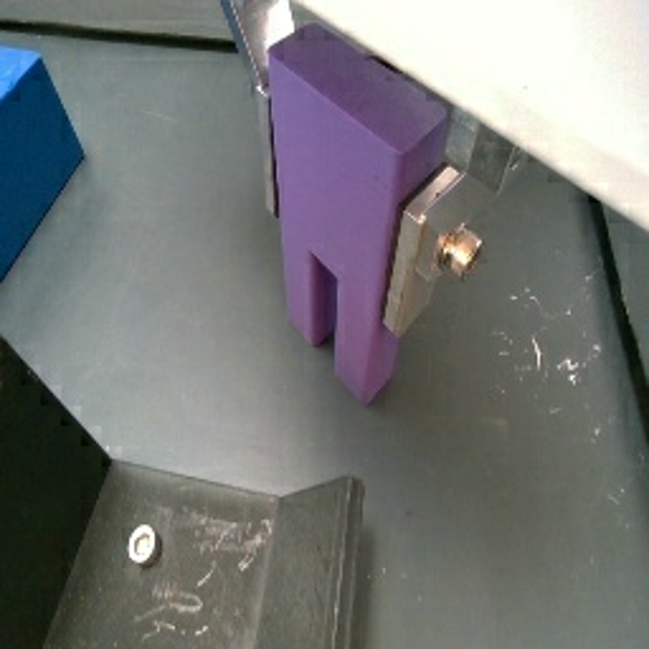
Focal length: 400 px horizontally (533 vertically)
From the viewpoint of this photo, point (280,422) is 17.3 cm away.
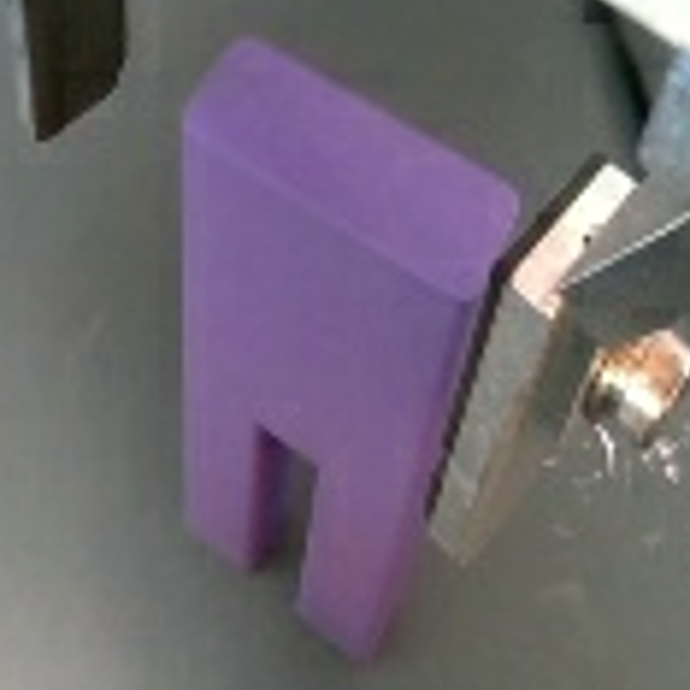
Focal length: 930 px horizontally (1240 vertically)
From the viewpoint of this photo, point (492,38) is 33.1 cm away.
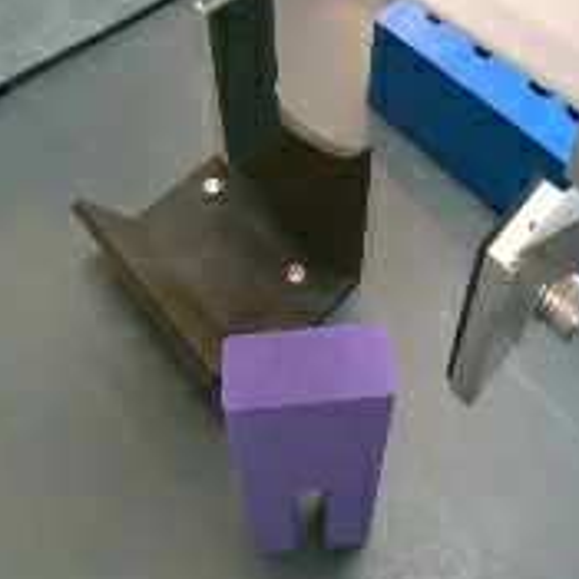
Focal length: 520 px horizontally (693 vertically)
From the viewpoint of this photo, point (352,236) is 27.9 cm away.
